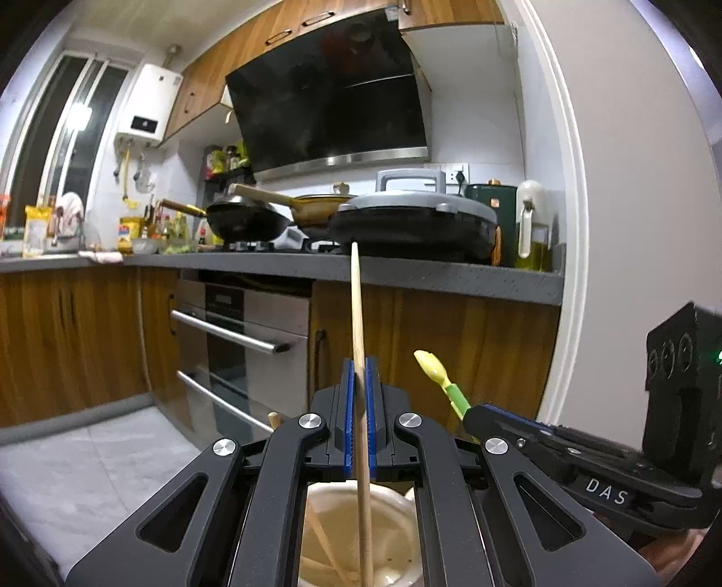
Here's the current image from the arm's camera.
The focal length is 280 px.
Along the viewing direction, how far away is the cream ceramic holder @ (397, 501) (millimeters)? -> The camera is 124 mm from the cream ceramic holder @ (397, 501).
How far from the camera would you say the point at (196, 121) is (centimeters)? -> Depth: 107.1 cm.
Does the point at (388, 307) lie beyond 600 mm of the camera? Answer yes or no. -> no
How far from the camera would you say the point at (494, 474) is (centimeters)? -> Looks like 5.4 cm.
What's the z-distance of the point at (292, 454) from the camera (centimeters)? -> It's about 6.5 cm away.
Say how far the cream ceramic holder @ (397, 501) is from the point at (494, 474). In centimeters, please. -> approx 9.9 cm
